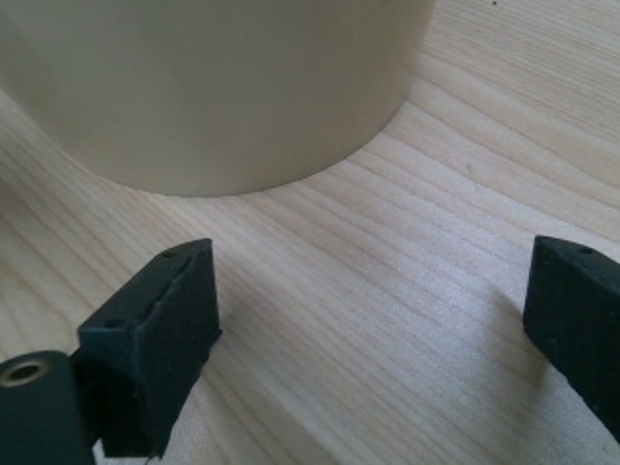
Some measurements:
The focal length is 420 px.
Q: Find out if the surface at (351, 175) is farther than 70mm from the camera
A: yes
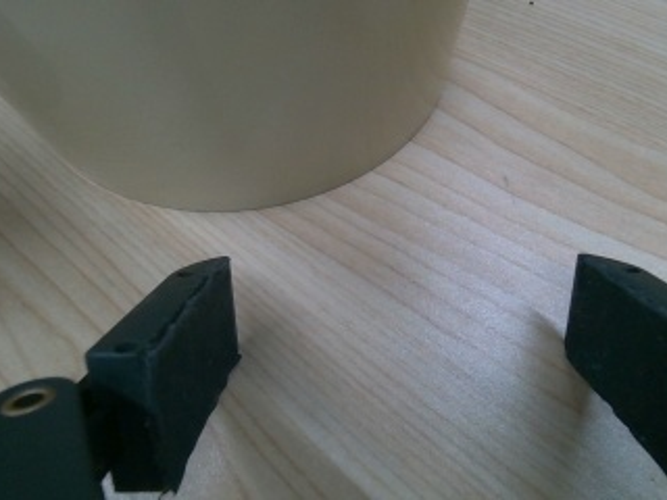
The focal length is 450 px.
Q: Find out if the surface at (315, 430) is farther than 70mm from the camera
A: yes
